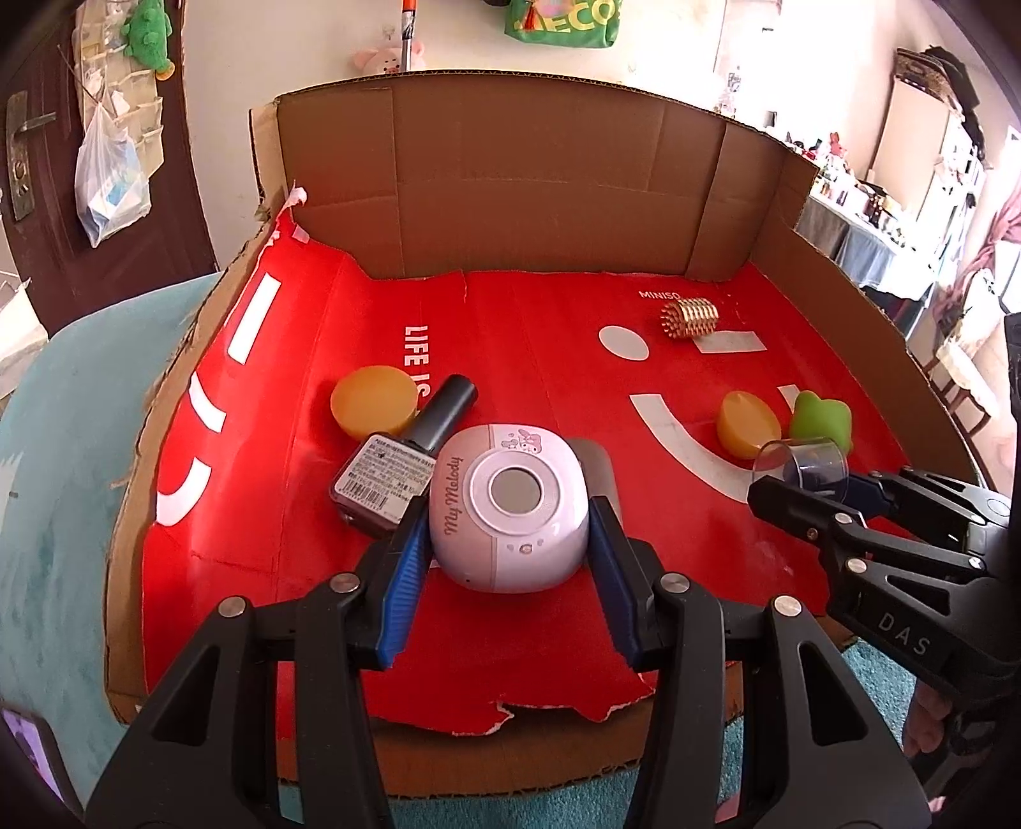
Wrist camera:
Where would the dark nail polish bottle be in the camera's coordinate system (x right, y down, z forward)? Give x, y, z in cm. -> -4.1, 2.2, 13.1
